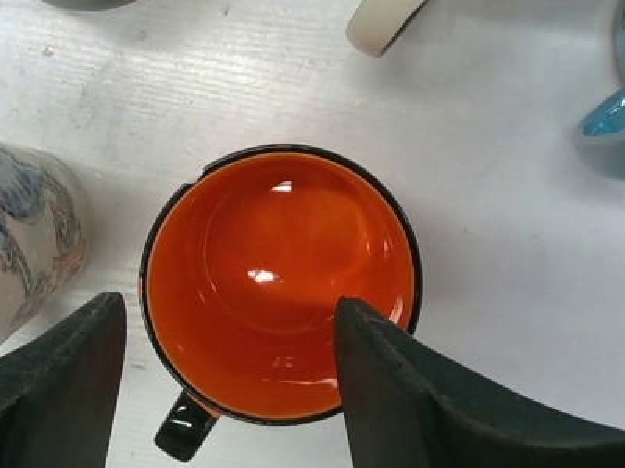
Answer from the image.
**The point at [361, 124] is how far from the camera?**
approx. 0.268 m

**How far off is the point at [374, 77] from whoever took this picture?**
approx. 0.266 m

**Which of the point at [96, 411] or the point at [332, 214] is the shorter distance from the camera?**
the point at [96, 411]

